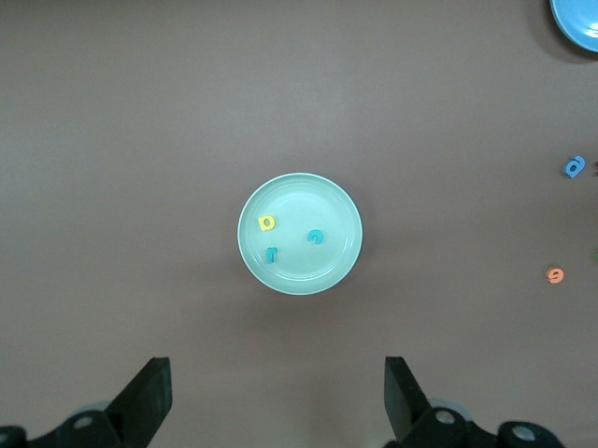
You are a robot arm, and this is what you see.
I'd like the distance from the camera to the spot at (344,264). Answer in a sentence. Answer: Seen from the camera, the spot at (344,264) lies at a depth of 58.9 cm.
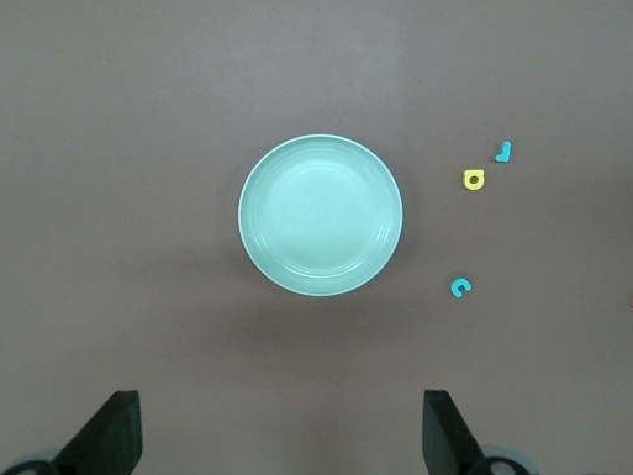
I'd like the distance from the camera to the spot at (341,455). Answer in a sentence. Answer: Seen from the camera, the spot at (341,455) lies at a depth of 66.8 cm.
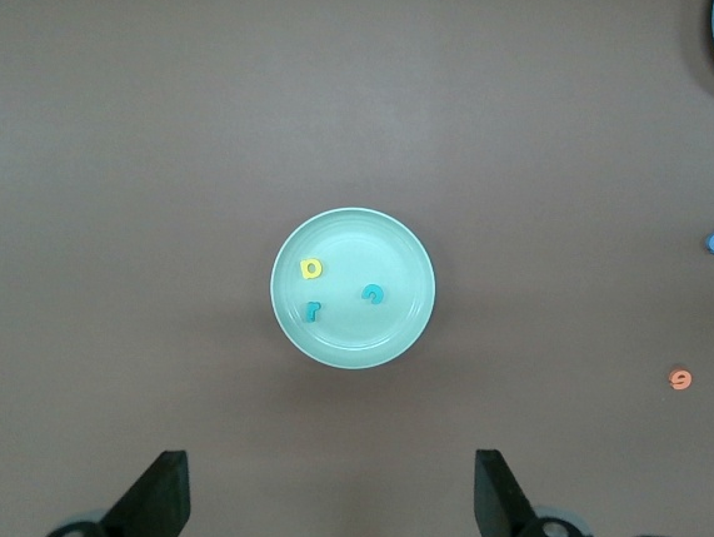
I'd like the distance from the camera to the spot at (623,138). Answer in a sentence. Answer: Seen from the camera, the spot at (623,138) lies at a depth of 57.8 cm.
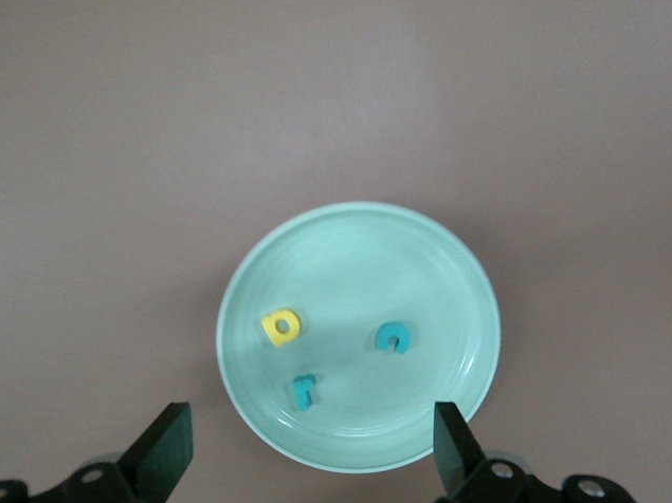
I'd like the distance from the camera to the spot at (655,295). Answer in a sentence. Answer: Seen from the camera, the spot at (655,295) lies at a depth of 31.3 cm.
